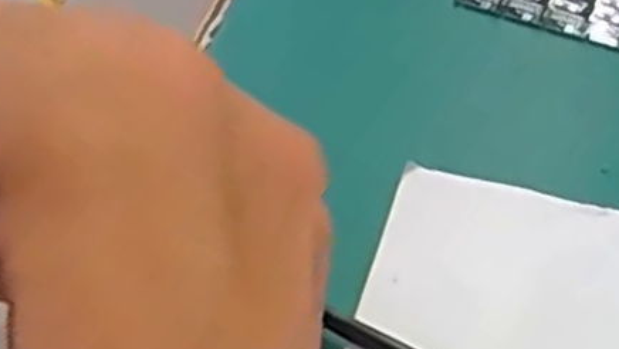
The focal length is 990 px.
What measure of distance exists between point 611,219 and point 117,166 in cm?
12.2

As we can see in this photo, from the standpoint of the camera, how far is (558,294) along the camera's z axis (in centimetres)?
21.2

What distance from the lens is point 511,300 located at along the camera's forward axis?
21.7 centimetres

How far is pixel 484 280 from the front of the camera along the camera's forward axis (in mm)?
216

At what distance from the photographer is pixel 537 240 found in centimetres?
20.5

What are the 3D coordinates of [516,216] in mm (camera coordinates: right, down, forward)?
(43, 9, 203)

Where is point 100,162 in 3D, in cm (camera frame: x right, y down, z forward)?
(-2.1, -0.1, 10.5)

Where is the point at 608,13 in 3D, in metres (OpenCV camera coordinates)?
(0.074, -0.040, 0.238)

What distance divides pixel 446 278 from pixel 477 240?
14mm

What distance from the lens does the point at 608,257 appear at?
0.658 feet

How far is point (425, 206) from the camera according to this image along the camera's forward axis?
211 millimetres

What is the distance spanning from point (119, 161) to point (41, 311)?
16mm

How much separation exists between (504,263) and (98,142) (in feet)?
0.415

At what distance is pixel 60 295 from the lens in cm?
10.0

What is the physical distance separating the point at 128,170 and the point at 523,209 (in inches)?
4.57

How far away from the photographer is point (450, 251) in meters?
0.216

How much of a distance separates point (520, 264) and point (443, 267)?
18mm

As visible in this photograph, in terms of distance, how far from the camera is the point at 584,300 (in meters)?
0.209
